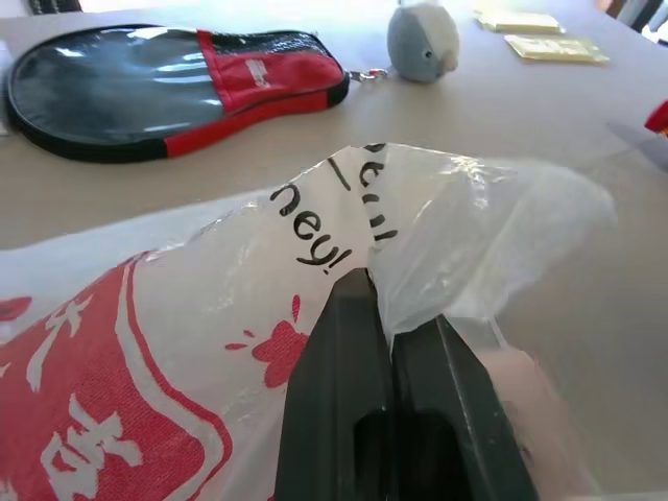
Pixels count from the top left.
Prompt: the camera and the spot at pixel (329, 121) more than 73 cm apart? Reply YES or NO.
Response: NO

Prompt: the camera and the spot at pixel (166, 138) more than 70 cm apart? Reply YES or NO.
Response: NO

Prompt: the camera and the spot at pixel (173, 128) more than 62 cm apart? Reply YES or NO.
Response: NO

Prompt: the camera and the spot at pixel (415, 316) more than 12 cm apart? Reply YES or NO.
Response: NO

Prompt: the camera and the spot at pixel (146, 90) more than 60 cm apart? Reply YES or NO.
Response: NO

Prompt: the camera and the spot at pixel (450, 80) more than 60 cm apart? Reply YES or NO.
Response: NO

